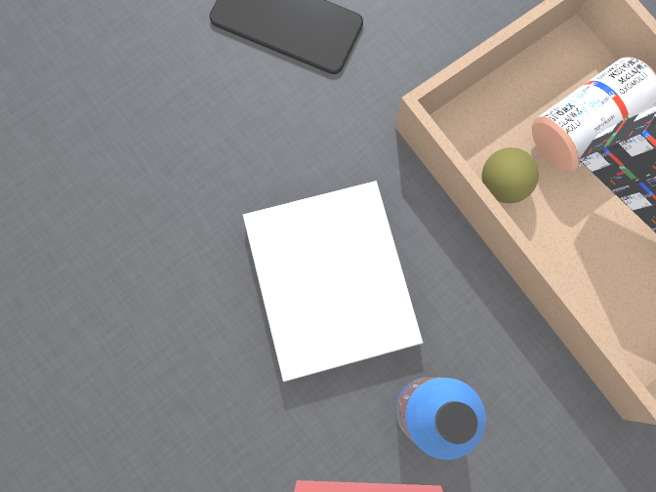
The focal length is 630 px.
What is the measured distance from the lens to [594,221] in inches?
25.49

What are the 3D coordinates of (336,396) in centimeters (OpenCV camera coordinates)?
(0.8, 15.0, 62.1)

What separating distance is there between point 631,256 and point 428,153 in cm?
23.9

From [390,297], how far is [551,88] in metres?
0.297

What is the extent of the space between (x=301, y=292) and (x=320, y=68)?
9.85 inches

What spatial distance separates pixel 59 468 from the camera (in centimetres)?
61.5

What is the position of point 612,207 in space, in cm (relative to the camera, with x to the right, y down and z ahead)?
(30.2, -4.1, 65.0)

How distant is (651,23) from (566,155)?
15.9cm

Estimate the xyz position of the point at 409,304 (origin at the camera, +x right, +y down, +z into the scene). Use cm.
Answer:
(8.0, 5.7, 61.3)

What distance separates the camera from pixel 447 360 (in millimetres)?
625

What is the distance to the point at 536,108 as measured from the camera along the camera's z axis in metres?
0.674

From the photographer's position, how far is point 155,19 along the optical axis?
0.708 meters

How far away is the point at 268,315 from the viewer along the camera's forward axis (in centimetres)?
61.5

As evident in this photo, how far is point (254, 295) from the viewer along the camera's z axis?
2.112 feet

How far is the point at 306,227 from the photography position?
0.631 m

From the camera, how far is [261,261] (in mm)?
626
